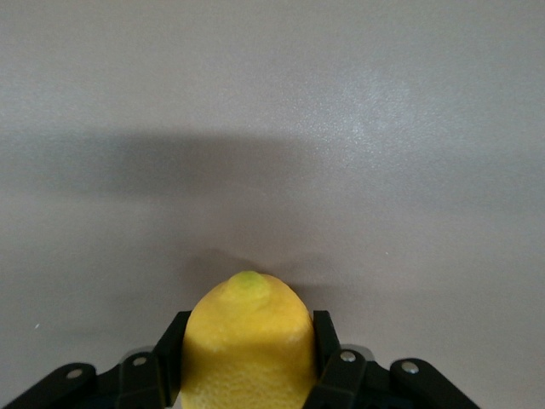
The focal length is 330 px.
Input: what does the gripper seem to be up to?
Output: holding or grasping a lemon
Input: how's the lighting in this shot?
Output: a bit dim, with soft shadows
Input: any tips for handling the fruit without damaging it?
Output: grip gently, don't squeeze hard
Input: Work out how far the point at x=401, y=342 is from the camera's viewpoint. Report lengths in cm. Round it.
Output: 18 cm
Input: What's the distance from my viewpoint to the point at x=513, y=59? Report lengths in cm. Round it.
Output: 16 cm
Input: i need the depth for the point at x=86, y=141
Report lengths in cm. Round it.
Output: 16 cm
Input: Which is farther out, the lemon near x=248, y=344 or the point at x=118, y=77?
Output: the point at x=118, y=77
